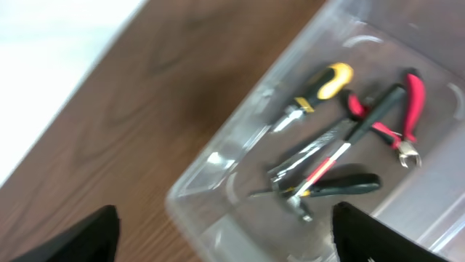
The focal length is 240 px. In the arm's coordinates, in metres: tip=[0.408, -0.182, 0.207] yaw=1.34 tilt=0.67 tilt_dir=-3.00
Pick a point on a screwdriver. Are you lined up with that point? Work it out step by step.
Screwdriver: pixel (325, 84)
Spot straight below the gripper: (279, 184)
Gap right in the image ≈ 0.057 m
Gap up in the image ≈ 0.116 m
Image right, in the arm's axes = (cos(yaw), sin(yaw)) = (cos(1.34), sin(1.34)) = (0.229, 0.973)
Image up, in the arm's axes = (-sin(yaw), cos(yaw)) = (-0.973, 0.229)
Move = gap right × image right + gap up × image up = 0.057 × (0.229, 0.973) + 0.116 × (-0.973, 0.229) = (-0.100, 0.082) m
Target = tip + move = (0.408, -0.182) + (-0.100, 0.082) = (0.308, -0.100) m
Length of the move = √((-0.100)² + 0.082²) = 0.129 m
Lined up (within 0.02 m)? 0.129 ≥ 0.02, so no
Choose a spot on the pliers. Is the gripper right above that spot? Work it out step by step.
Pliers: pixel (401, 141)
Spot straight below the gripper: (279, 184)
Gap right in the image ≈ 0.138 m
Gap up in the image ≈ 0.051 m
Image right, in the arm's axes = (cos(yaw), sin(yaw)) = (cos(1.34), sin(1.34)) = (0.229, 0.973)
Image up, in the arm's axes = (-sin(yaw), cos(yaw)) = (-0.973, 0.229)
Move = gap right × image right + gap up × image up = 0.138 × (0.229, 0.973) + 0.051 × (-0.973, 0.229) = (-0.018, 0.146) m
Target = tip + move = (0.408, -0.182) + (-0.018, 0.146) = (0.390, -0.036) m
Length of the move = √((-0.018)² + 0.146²) = 0.147 m
Lined up (within 0.02 m)? 0.147 ≥ 0.02, so no
